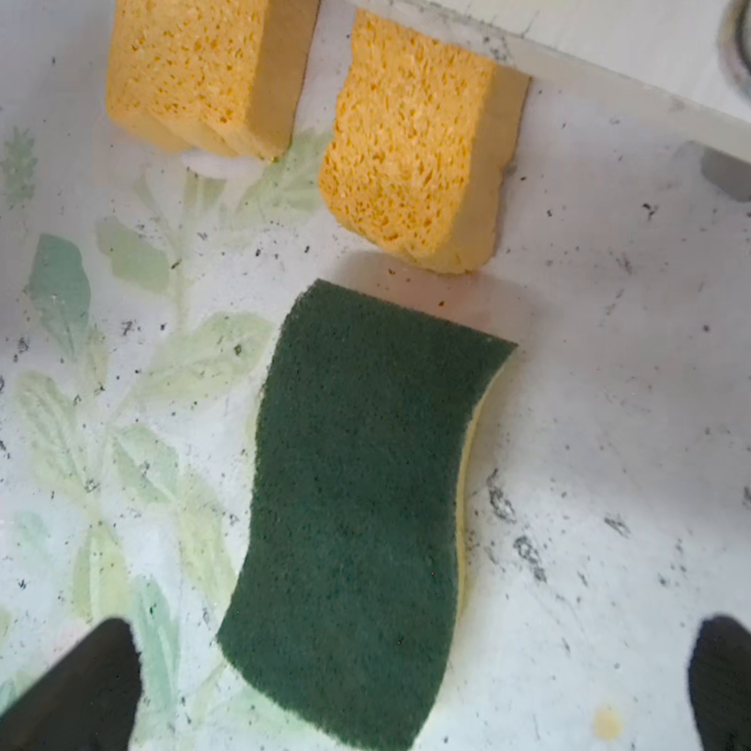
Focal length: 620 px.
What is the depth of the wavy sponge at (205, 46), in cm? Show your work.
Physical span: about 6.7 cm
Endpoints: (114, 27), (304, 67)
Apparent span = sqrt((304 - 114)^2 + (67 - 27)^2) = 194 px
Depth = focal length * physical span / apparent span = 620 * 6.7 / 194 = 21.4 cm
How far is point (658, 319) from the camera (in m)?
0.178
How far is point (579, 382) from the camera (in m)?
0.183
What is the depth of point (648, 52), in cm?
12.3
